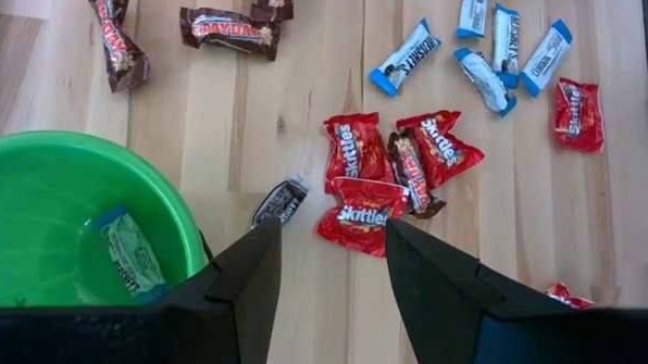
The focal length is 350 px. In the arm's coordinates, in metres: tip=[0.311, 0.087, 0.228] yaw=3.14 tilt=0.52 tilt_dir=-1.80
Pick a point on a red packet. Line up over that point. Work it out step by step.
Red packet: pixel (373, 200)
Spot straight below the gripper: (284, 229)
Gap right in the image ≈ 0.084 m
Gap up in the image ≈ 0.027 m
Image right, in the arm's axes = (cos(yaw), sin(yaw)) = (cos(3.14), sin(3.14)) = (-1.000, 0.002)
Image up, in the arm's axes = (-sin(yaw), cos(yaw)) = (-0.002, -1.000)
Move = gap right · image right + gap up · image up = 0.084 · (-1.000, 0.002) + 0.027 · (-0.002, -1.000) = (-0.084, -0.027) m
Target = tip + move = (0.311, 0.087) + (-0.084, -0.027) = (0.227, 0.060) m
Distance to move = √((-0.084)² + (-0.027)²) = 0.088 m
Lined up already (within 0.02 m)? 0.088 ≥ 0.02, so no
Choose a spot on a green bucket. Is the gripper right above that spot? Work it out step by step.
Green bucket: pixel (40, 179)
Spot straight below the gripper: (284, 229)
Gap right in the image ≈ -0.169 m
Gap up in the image ≈ 0.034 m
Image right, in the arm's axes = (cos(yaw), sin(yaw)) = (cos(3.14), sin(3.14)) = (-1.000, 0.002)
Image up, in the arm's axes = (-sin(yaw), cos(yaw)) = (-0.002, -1.000)
Move = gap right · image right + gap up · image up = -0.169 · (-1.000, 0.002) + 0.034 · (-0.002, -1.000) = (0.169, -0.034) m
Target = tip + move = (0.311, 0.087) + (0.169, -0.034) = (0.480, 0.053) m
Distance to move = √(0.169² + (-0.034)²) = 0.172 m
Lined up (within 0.02 m)? 0.172 ≥ 0.02, so no
